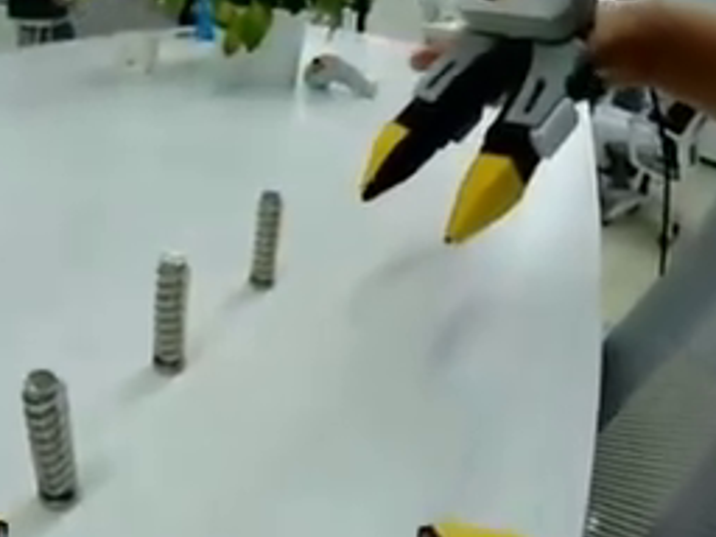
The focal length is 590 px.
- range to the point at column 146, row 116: 0.666 m
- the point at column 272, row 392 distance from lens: 0.268 m
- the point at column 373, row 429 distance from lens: 0.258 m
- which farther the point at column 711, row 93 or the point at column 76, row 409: The point at column 711, row 93
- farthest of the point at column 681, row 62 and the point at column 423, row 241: The point at column 423, row 241
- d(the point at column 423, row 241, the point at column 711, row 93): 0.238 m
